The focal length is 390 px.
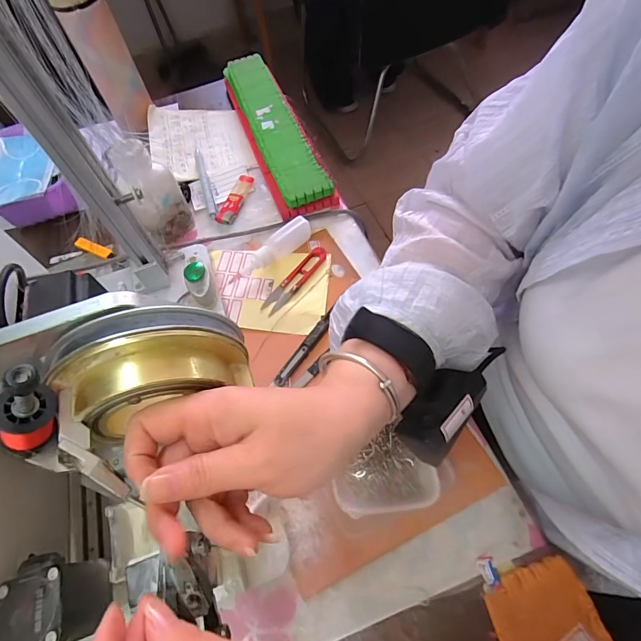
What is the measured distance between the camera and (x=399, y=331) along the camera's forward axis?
10.54 inches

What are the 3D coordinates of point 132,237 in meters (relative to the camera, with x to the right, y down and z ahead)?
(-0.189, -0.084, 0.371)

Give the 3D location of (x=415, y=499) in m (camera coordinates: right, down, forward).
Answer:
(0.071, 0.135, 0.316)

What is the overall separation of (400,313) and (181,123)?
1.653 ft

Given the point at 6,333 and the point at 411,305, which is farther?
the point at 411,305

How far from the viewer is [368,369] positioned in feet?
0.798

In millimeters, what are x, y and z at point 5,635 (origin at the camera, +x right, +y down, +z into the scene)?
(-182, 181, 224)

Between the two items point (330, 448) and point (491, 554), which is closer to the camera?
point (330, 448)

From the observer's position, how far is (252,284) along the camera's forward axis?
0.448 m

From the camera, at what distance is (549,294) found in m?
0.248

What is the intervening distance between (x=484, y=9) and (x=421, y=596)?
1493 millimetres

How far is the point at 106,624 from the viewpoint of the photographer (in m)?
0.155

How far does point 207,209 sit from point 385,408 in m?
0.389

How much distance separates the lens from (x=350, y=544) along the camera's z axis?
1.085 ft

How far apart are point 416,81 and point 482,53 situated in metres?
0.590

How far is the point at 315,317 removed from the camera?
426 mm

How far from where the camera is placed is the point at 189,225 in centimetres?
49.1

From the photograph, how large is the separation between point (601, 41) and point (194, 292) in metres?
0.358

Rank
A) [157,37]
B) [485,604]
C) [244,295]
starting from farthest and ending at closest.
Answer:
[157,37]
[244,295]
[485,604]

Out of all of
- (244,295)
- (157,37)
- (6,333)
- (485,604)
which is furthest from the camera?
(157,37)

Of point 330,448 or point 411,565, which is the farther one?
point 411,565

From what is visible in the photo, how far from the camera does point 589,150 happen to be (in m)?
0.219

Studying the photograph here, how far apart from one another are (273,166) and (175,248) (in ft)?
0.541
